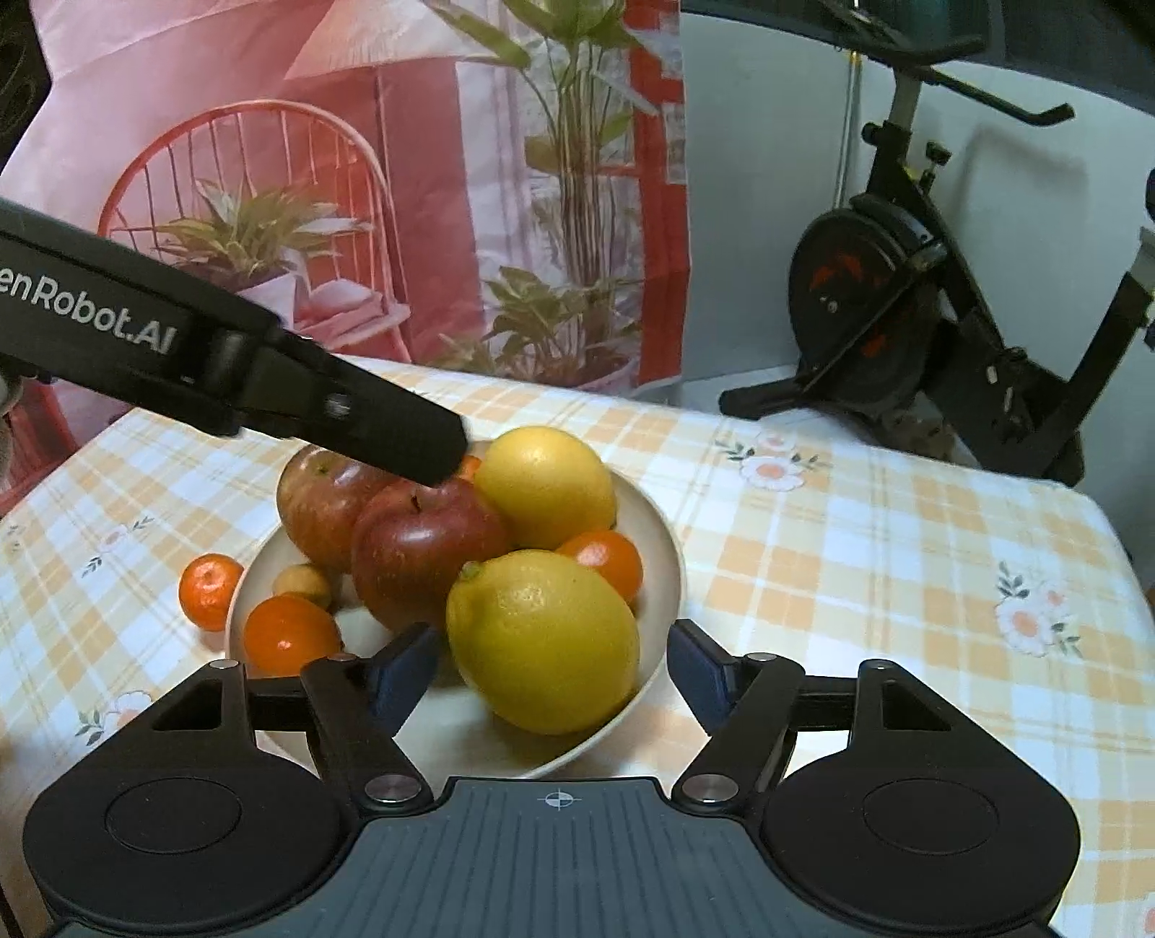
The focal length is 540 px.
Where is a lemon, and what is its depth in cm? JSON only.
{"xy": [543, 636], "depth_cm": 14.9}
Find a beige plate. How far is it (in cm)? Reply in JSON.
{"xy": [451, 734], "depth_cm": 18.1}
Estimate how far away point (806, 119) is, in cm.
100.1
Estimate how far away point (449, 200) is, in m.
0.65
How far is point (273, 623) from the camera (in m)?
0.19
